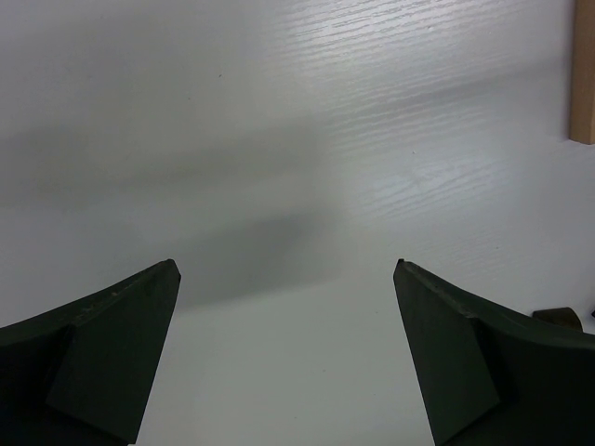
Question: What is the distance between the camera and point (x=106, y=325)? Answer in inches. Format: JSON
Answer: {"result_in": 3.8}

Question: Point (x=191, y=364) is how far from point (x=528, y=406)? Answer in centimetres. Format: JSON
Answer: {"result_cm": 22.3}

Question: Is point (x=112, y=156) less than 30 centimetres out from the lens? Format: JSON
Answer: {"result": true}

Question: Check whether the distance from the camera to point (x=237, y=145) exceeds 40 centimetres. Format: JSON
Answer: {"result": false}

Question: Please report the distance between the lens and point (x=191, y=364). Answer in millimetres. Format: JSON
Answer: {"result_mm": 245}

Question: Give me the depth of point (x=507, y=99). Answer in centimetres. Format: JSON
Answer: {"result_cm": 19.2}

